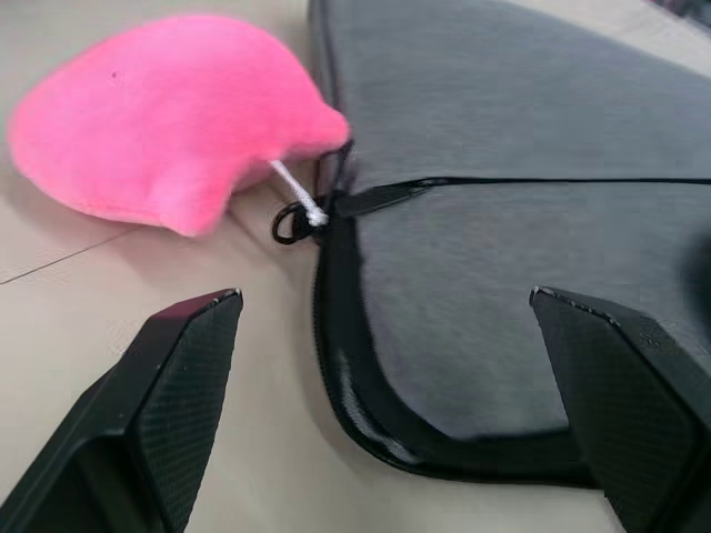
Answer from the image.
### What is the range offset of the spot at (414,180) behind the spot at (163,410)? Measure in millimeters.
About 113 millimetres

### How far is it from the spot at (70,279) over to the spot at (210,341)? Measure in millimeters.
About 110 millimetres

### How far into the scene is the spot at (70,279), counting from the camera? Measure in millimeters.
About 158 millimetres

